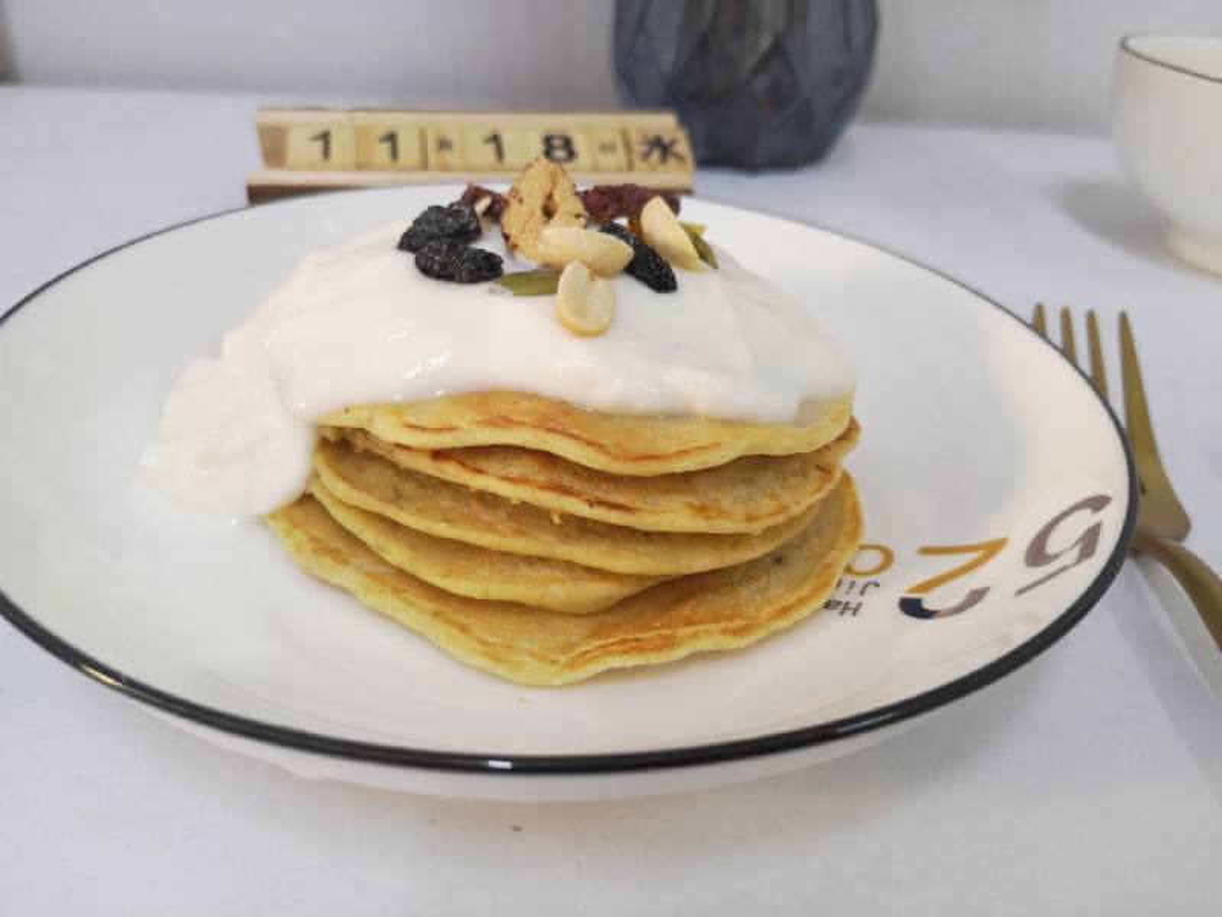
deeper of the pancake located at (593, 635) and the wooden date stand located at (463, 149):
wooden date stand
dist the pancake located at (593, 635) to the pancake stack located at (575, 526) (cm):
2
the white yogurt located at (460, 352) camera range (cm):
31
